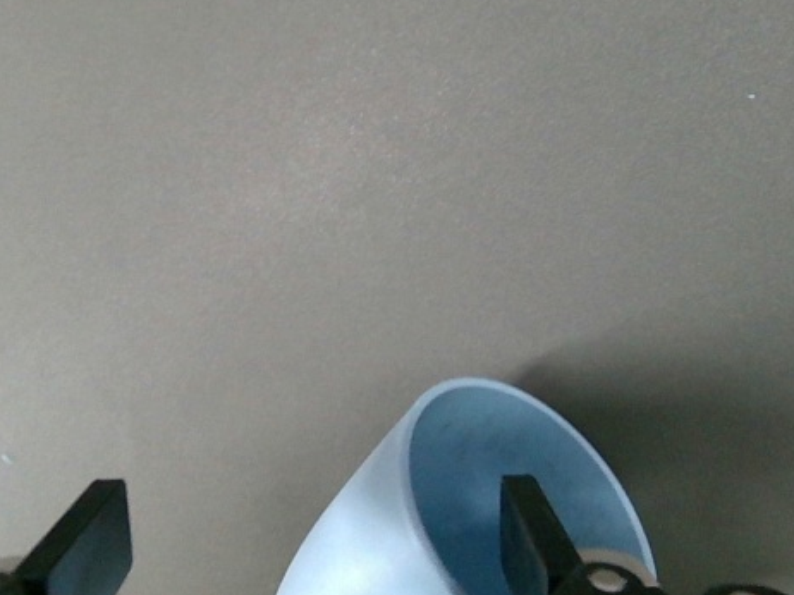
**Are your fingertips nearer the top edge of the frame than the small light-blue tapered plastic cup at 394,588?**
Yes

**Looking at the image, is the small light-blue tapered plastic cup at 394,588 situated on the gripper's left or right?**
Right

